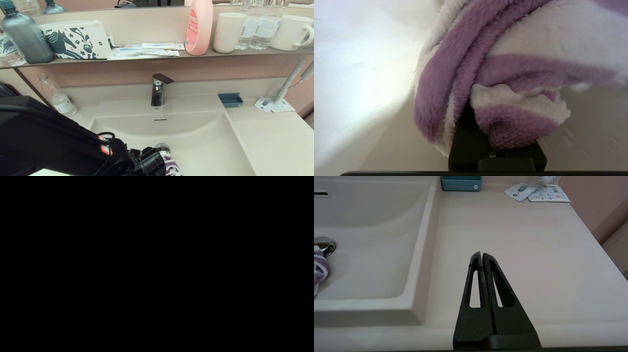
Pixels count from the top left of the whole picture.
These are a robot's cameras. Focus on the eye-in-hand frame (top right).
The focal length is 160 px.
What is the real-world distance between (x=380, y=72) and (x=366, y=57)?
19mm

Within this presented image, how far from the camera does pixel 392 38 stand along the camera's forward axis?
0.15 meters

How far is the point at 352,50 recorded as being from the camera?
0.490ft

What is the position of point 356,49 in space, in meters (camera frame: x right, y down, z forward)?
(-0.108, -0.038, 0.150)

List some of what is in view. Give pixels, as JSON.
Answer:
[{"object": "purple-and-white striped towel", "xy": [510, 73]}]

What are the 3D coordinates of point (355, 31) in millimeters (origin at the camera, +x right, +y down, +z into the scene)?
(-104, -53, 143)

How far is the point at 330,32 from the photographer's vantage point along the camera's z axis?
5.55 inches

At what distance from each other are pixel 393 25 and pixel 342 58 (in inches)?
2.35

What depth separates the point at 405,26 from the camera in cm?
15.1

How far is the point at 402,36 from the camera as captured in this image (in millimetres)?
154

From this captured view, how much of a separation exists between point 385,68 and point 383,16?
1.99 inches

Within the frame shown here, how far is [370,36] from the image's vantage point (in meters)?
0.15

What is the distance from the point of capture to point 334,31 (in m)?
0.14

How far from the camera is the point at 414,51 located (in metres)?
0.16
